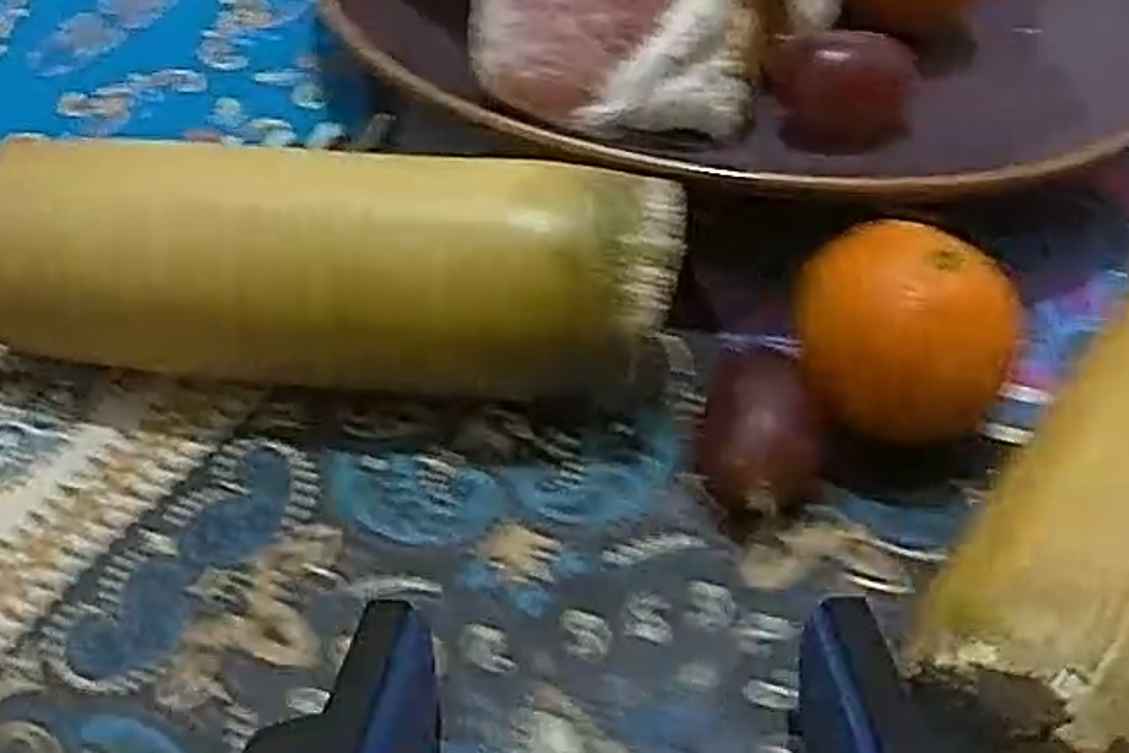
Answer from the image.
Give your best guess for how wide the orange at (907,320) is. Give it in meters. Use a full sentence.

To grasp the orange at (907,320), the gripper must open about 0.033m.

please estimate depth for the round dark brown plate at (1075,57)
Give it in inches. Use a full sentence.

From the viewpoint of this photo, the round dark brown plate at (1075,57) is 8.4in away.

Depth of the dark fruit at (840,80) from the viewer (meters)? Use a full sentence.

The dark fruit at (840,80) appears at a camera distance of 0.184m.

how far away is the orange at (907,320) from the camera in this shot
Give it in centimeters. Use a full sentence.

The orange at (907,320) has a depth from the camera of 14.3cm.

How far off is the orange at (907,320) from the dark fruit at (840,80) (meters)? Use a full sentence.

The actual distance between the dark fruit at (840,80) and the orange at (907,320) is close to 0.060m.

